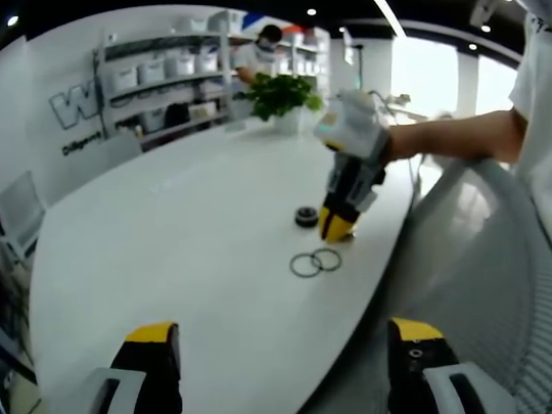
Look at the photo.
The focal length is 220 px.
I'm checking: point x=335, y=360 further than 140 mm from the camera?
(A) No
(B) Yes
(B) Yes

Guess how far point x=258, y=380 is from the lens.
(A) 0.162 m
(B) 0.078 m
(A) 0.162 m

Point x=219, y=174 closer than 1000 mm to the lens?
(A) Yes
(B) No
(A) Yes

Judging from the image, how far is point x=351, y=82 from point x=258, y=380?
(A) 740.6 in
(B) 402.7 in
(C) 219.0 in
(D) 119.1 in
(C) 219.0 in

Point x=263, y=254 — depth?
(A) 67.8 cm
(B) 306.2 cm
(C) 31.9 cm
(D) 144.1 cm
(C) 31.9 cm

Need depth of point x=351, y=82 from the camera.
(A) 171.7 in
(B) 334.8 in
(A) 171.7 in

